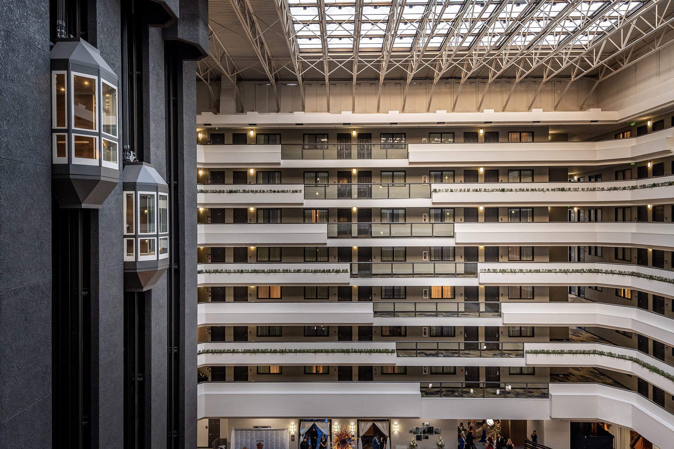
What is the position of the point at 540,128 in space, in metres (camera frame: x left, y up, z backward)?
(-11.93, 5.66, -21.44)

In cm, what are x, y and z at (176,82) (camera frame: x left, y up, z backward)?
(495, 439, -1127)

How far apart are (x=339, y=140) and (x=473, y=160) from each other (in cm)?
775

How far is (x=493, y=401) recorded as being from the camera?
1889 cm

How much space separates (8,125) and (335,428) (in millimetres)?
20297

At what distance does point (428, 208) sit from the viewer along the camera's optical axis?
21375mm

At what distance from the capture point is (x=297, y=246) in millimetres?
20328

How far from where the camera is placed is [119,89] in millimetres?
8172

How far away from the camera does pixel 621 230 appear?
758 inches

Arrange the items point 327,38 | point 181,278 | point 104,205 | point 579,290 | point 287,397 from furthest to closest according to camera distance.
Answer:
point 579,290 > point 287,397 > point 327,38 > point 181,278 > point 104,205

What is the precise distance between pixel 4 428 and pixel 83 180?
12.0 ft

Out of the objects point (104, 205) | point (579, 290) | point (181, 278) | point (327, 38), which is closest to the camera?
point (104, 205)

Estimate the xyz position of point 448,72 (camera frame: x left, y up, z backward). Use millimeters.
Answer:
(-6428, 8769, -20984)

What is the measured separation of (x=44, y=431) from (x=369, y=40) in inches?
705

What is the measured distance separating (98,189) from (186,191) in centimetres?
499

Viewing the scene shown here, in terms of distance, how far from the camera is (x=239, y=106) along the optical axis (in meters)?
21.5

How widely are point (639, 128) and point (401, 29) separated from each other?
14.4 meters

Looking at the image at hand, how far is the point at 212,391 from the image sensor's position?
62.1ft

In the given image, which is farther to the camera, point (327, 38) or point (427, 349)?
point (427, 349)

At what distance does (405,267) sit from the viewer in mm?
20094

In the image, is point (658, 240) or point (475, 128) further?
point (475, 128)

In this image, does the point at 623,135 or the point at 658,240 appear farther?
the point at 623,135

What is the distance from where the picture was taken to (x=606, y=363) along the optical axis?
1905cm
